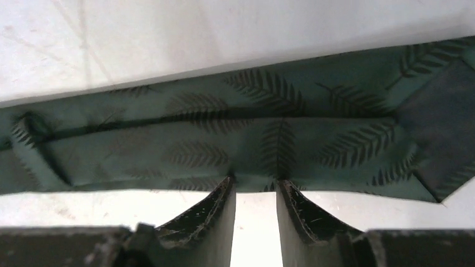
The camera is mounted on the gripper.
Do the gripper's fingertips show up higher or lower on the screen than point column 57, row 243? Higher.
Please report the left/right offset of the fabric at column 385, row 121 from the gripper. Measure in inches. Right 2.2 in.
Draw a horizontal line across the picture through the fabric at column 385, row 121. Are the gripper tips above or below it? Below.
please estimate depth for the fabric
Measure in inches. Approximately 4.5 in.
